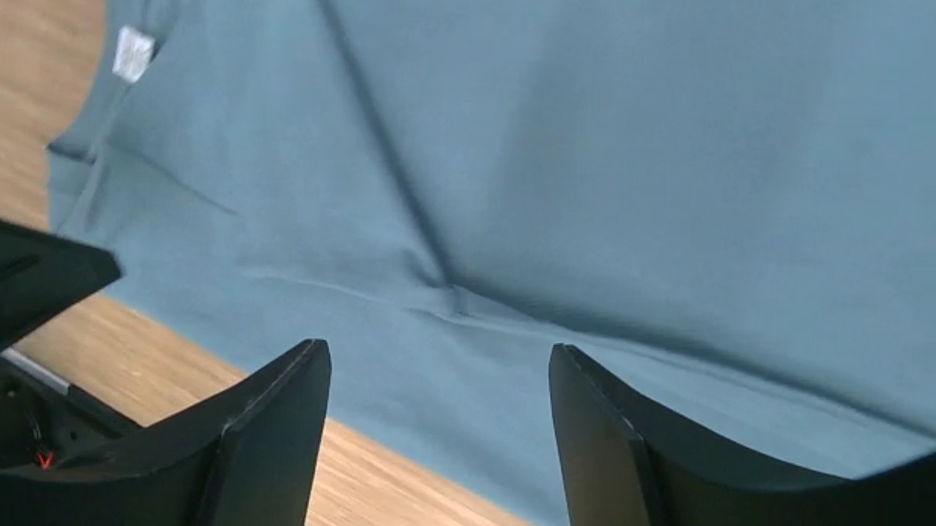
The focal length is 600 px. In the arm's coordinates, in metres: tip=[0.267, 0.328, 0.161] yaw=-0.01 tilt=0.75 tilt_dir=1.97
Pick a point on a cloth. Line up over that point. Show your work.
Cloth: pixel (441, 145)
Where the gripper would land: (544, 265)
Gap right in the picture ≈ -0.051 m
Gap up in the picture ≈ 0.054 m
Picture right, in the arm's axes = (cos(yaw), sin(yaw)) = (cos(-0.01), sin(-0.01)) = (1.000, -0.010)
Picture up, in the arm's axes = (-sin(yaw), cos(yaw)) = (0.010, 1.000)
Move = gap right × picture right + gap up × picture up = -0.051 × (1.000, -0.010) + 0.054 × (0.010, 1.000) = (-0.050, 0.055) m
New position = tip + move = (0.267, 0.328) + (-0.050, 0.055) = (0.217, 0.383) m
Distance to move = √((-0.050)² + 0.055²) = 0.074 m
Lined up before moving (within 0.02 m)? 0.074 ≥ 0.02, so no
